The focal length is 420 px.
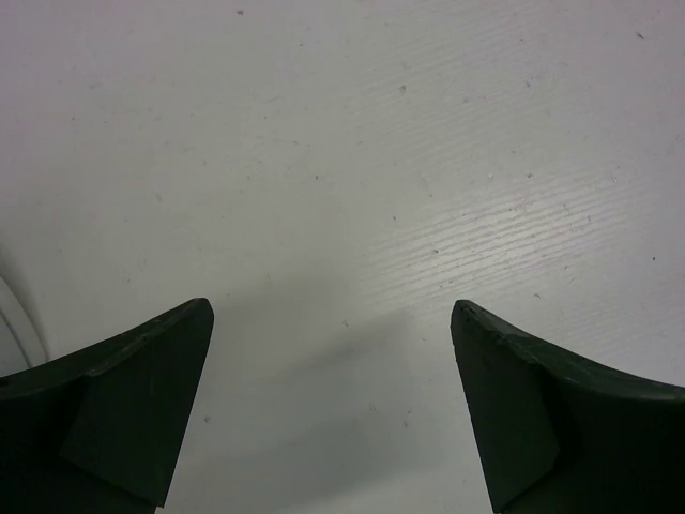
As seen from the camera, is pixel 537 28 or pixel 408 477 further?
pixel 537 28

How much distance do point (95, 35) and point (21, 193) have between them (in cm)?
9.9

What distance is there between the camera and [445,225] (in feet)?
0.72

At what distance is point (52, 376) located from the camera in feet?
0.26

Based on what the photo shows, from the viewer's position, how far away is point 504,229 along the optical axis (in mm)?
219

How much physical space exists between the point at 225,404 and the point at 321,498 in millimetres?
69

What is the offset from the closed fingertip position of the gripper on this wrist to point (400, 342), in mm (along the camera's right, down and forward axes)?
(35, 27, 66)

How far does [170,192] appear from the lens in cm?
22.8

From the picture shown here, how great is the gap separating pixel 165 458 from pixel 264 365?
0.10 metres

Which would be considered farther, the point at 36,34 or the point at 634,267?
the point at 36,34

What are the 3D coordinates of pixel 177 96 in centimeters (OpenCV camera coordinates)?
(-9.4, -9.0, 23.3)

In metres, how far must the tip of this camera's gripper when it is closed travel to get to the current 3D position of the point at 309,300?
0.07

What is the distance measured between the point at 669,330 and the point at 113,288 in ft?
0.96

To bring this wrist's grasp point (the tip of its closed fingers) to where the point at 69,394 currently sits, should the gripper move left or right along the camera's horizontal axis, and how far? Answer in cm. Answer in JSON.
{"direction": "left", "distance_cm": 4.4}

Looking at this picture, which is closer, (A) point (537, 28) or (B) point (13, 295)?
(B) point (13, 295)

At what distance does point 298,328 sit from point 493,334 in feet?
0.43

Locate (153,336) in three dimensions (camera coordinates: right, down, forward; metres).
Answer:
(-0.050, 0.021, 0.108)

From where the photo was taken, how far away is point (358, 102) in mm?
229

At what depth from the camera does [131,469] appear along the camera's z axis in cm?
9.5

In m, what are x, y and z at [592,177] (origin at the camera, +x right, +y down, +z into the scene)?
(0.132, -0.043, 0.220)

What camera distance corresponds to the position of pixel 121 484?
91 millimetres

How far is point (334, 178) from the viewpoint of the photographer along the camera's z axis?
0.23 meters

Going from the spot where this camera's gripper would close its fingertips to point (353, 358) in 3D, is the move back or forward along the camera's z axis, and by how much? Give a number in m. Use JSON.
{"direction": "forward", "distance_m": 0.066}

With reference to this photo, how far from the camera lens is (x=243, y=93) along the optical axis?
23.2 centimetres

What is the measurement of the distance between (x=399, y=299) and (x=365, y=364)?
1.50 inches
